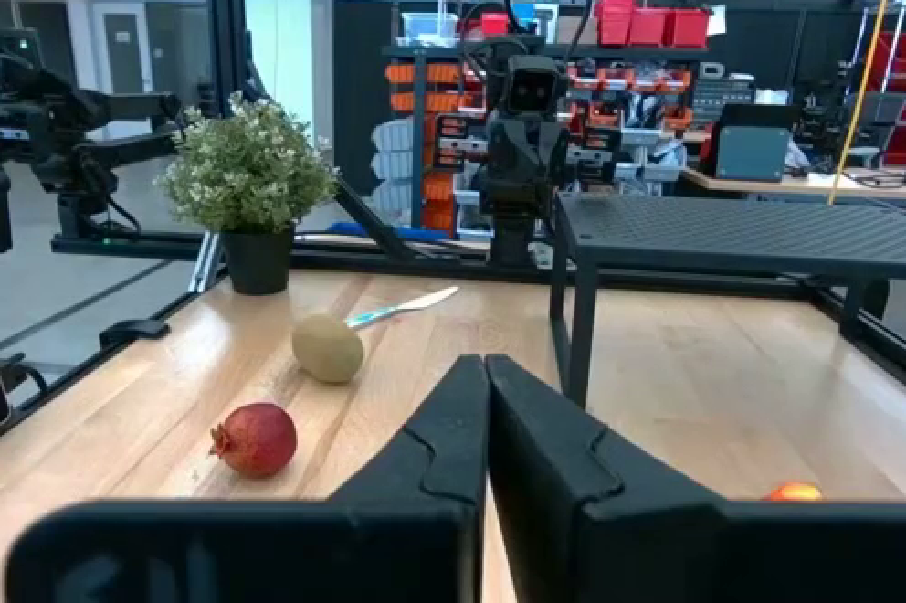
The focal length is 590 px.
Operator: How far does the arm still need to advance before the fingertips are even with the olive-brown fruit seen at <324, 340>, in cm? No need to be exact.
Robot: approx. 34cm
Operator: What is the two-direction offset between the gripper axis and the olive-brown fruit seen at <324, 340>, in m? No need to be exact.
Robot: left 0.09m, then down 0.16m
